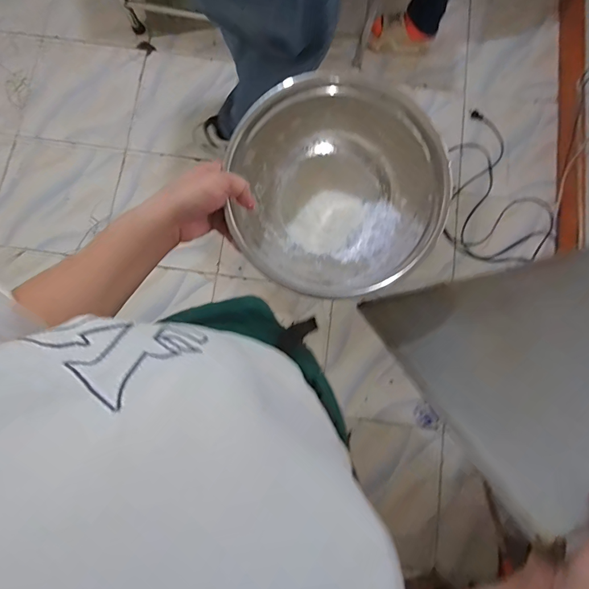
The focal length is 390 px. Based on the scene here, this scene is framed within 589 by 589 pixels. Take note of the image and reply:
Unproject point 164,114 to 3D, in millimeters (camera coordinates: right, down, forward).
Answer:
(-480, -670, 1383)

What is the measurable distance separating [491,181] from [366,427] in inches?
37.84

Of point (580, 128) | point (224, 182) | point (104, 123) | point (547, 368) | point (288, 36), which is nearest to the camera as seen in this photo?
point (224, 182)

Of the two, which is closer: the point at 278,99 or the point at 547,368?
the point at 278,99

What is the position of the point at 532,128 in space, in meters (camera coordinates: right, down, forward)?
(0.877, -0.613, 1.381)

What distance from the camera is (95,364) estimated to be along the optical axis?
0.210 metres

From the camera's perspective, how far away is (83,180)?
136.2 centimetres

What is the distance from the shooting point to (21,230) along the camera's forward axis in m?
1.382

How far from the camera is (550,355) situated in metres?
0.460

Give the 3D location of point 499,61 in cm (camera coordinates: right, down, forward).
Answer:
(77.6, -88.5, 138.8)

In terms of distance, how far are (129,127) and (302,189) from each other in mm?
1174

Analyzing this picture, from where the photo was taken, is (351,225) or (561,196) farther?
(561,196)

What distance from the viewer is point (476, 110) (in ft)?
4.576

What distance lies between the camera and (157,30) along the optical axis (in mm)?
1387

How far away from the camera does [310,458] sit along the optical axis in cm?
27.7

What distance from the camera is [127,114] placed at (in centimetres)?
140.0

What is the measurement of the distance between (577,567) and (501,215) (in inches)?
50.90

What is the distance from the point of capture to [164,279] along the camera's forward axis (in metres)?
1.344

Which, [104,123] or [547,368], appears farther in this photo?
[104,123]

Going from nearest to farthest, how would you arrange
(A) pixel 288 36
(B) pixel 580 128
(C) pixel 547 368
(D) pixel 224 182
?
(D) pixel 224 182
(C) pixel 547 368
(A) pixel 288 36
(B) pixel 580 128

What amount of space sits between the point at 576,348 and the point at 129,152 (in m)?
1.439

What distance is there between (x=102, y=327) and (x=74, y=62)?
167.6 cm

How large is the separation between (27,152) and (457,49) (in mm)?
1646
